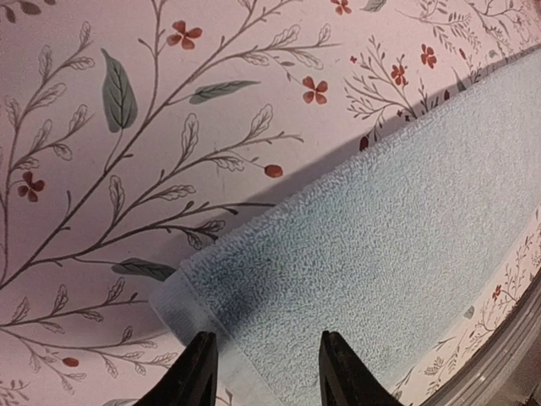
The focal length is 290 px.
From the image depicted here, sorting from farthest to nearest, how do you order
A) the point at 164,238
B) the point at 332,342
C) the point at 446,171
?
the point at 446,171, the point at 164,238, the point at 332,342

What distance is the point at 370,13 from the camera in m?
0.130

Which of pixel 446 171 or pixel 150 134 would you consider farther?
pixel 446 171

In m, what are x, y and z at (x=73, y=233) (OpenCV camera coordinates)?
(-0.076, 0.014, 0.095)

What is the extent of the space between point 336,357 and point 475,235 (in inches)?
6.51

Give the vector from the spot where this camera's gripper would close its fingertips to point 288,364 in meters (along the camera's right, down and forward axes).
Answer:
(0.010, 0.031, 0.034)

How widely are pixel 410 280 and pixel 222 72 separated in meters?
0.147

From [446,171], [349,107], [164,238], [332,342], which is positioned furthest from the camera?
[446,171]

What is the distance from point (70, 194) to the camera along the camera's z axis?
0.093m

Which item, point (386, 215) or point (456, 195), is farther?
point (456, 195)

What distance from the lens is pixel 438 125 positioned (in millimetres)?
147

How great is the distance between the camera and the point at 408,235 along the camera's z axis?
14.5 centimetres

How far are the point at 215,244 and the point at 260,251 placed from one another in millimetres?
19

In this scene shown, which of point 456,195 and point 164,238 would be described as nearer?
point 164,238

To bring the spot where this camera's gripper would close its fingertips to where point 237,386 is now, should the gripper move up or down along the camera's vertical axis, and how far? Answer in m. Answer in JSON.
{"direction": "down", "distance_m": 0.040}

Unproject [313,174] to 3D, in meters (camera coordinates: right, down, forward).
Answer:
(0.020, -0.011, 0.127)

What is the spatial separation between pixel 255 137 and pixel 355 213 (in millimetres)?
58

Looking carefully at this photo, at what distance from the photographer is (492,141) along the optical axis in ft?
0.565

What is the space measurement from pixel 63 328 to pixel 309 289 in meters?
0.113

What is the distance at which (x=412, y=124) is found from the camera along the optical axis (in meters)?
0.141

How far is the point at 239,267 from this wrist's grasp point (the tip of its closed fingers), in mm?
34

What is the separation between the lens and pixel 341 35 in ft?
0.411

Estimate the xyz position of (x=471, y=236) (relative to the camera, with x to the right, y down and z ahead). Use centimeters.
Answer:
(14.5, 2.7, 17.0)

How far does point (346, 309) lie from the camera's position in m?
0.135

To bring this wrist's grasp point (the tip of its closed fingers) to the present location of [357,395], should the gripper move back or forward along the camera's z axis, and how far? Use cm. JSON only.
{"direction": "back", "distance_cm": 3.6}

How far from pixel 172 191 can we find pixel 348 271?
0.088 metres

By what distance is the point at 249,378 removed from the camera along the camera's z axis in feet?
0.401
